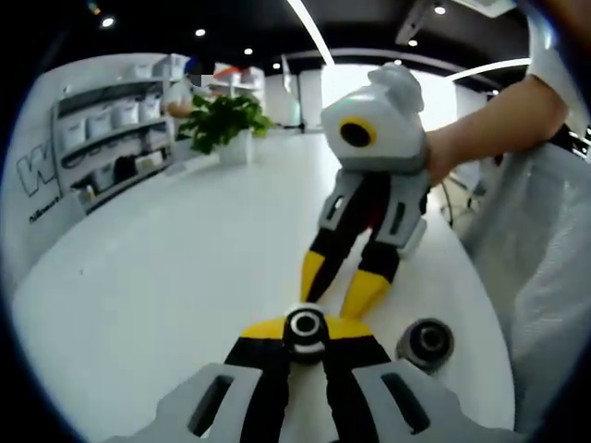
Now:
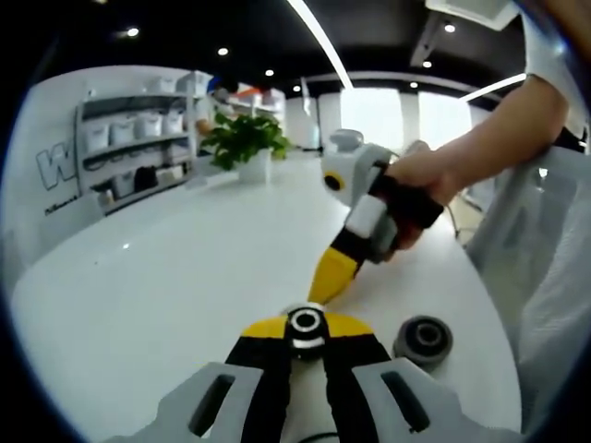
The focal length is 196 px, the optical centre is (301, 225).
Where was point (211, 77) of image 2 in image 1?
[188, 58]
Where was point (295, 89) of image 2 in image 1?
[275, 66]
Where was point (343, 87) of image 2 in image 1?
[324, 63]
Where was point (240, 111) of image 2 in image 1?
[218, 91]
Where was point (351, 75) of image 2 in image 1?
[333, 52]
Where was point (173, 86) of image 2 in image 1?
[148, 71]
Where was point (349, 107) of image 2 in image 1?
[330, 83]
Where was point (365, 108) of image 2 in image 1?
[347, 84]
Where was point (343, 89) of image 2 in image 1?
[325, 66]
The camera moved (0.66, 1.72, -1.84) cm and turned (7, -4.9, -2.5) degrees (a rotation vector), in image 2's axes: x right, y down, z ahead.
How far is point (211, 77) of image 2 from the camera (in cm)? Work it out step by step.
In image 1: (188, 58)
Lens distortion: too large to triangulate
Depth by eye ~ 244.7 cm
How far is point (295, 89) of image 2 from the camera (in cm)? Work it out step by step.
In image 1: (275, 66)
Lens distortion: too large to triangulate
Depth by eye ~ 438.4 cm
